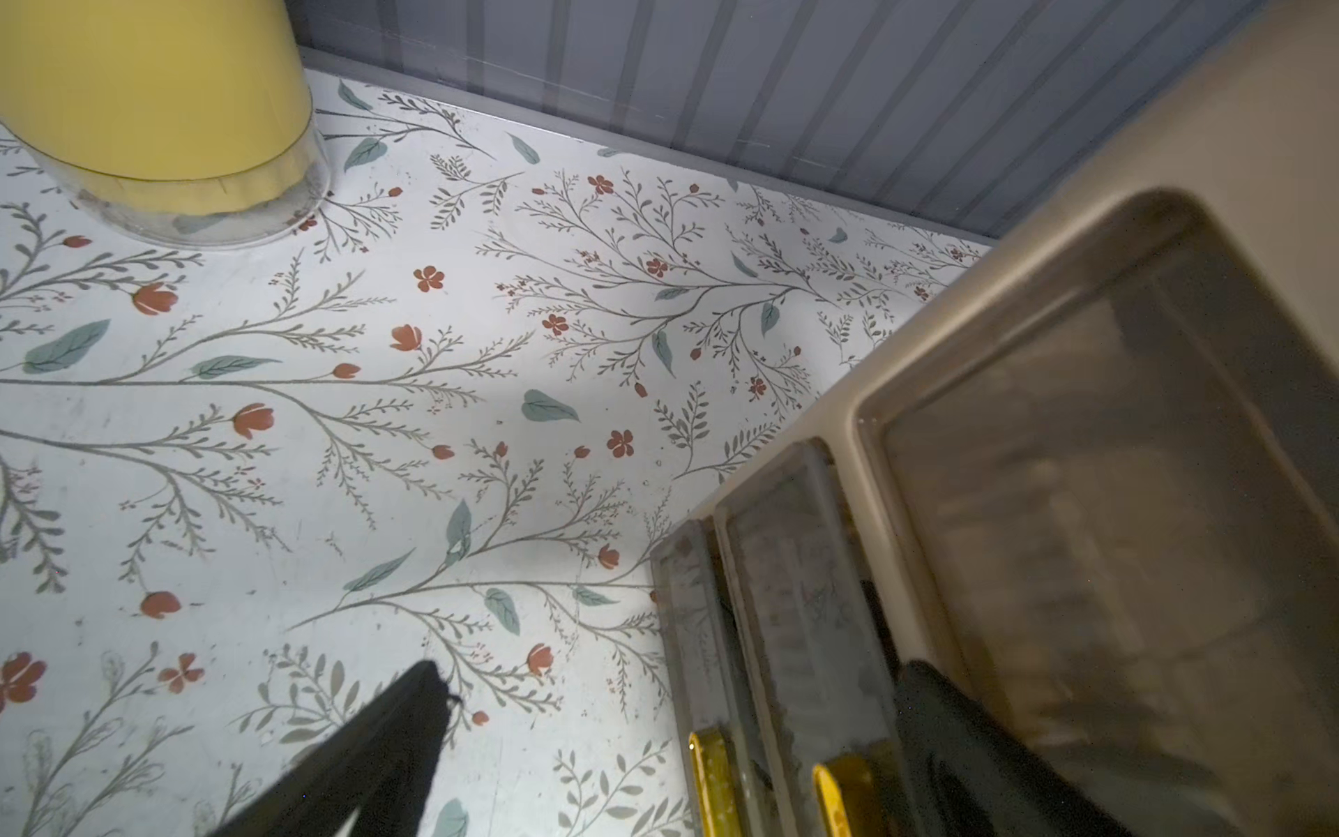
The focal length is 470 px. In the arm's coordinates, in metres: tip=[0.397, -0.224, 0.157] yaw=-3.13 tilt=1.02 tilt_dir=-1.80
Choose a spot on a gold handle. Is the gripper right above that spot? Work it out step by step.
Gold handle: pixel (708, 748)
Where the gripper would land: (555, 690)
Error right in the image ≈ 0.045 m
Error up in the image ≈ -0.018 m
Image right, in the arm's axes = (cos(yaw), sin(yaw)) = (cos(-3.13), sin(-3.13)) = (-1.000, -0.012)
Image up, in the arm's axes = (-sin(yaw), cos(yaw)) = (0.012, -1.000)
Move = error right · image right + error up · image up = 0.045 · (-1.000, -0.012) + (-0.018) · (0.012, -1.000) = (-0.045, 0.017) m
New position = tip + move = (0.397, -0.224) + (-0.045, 0.017) = (0.352, -0.207) m
Distance to move = √((-0.045)² + 0.017²) = 0.048 m
Lined up (within 0.02 m)? 0.048 ≥ 0.02, so no
